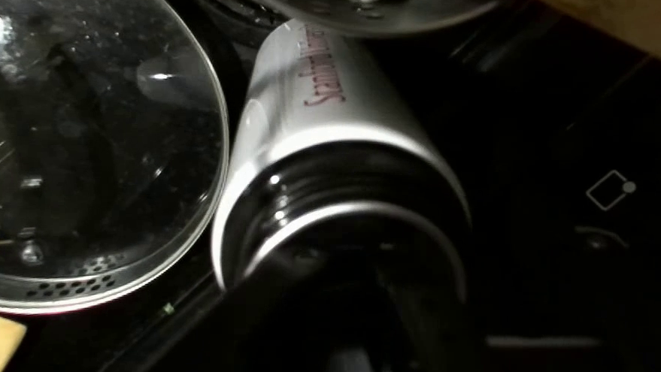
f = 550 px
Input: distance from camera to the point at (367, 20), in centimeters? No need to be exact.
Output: 15 cm.
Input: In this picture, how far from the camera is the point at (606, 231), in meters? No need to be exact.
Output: 0.14 m.
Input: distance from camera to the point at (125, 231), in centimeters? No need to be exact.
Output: 36 cm.
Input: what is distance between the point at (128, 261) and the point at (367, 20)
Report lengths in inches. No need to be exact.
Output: 11 in.
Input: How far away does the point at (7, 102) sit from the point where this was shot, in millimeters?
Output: 289 mm.
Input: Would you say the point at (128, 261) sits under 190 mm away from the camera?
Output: No.
